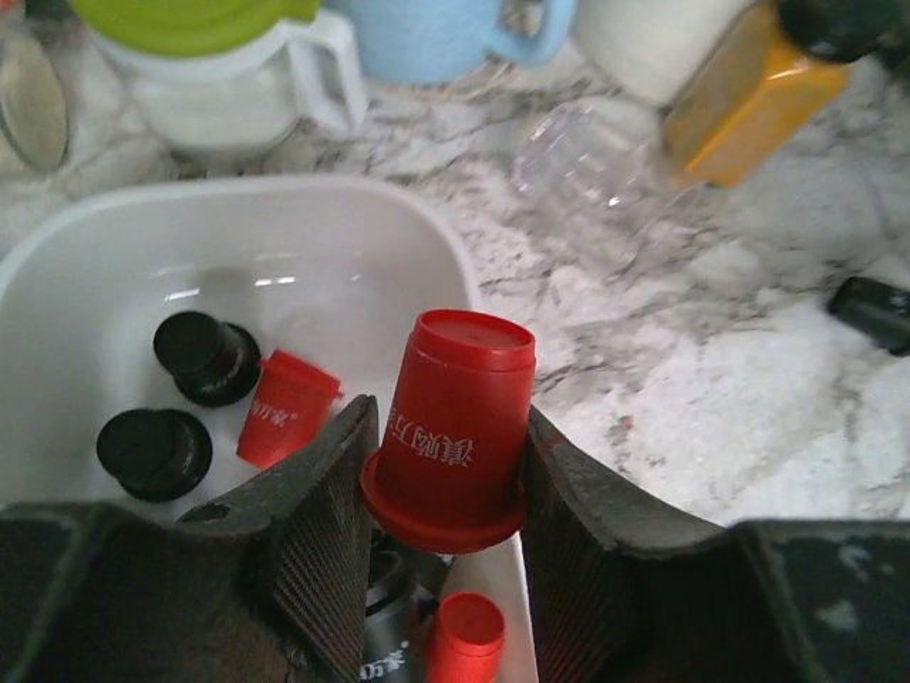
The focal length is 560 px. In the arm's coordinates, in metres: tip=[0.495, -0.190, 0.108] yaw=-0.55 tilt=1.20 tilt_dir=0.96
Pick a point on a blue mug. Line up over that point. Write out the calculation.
Blue mug: at (413, 41)
Spot straight below the gripper: (431, 410)
Error right in the image ~ -0.004 m
Error up in the image ~ 0.190 m
Image right, in the arm's axes = (cos(yaw), sin(yaw)) = (cos(-0.55), sin(-0.55)) = (0.853, -0.523)
Image up, in the arm's axes = (-sin(yaw), cos(yaw)) = (0.523, 0.853)
Move = error right * image right + error up * image up = -0.004 * (0.853, -0.523) + 0.190 * (0.523, 0.853) = (0.096, 0.164) m
Target = tip + move = (0.495, -0.190) + (0.096, 0.164) = (0.591, -0.026) m
Distance to move = sqrt(0.096**2 + 0.164**2) = 0.190 m
Lined up already (within 0.02 m)? 0.190 >= 0.02, so no
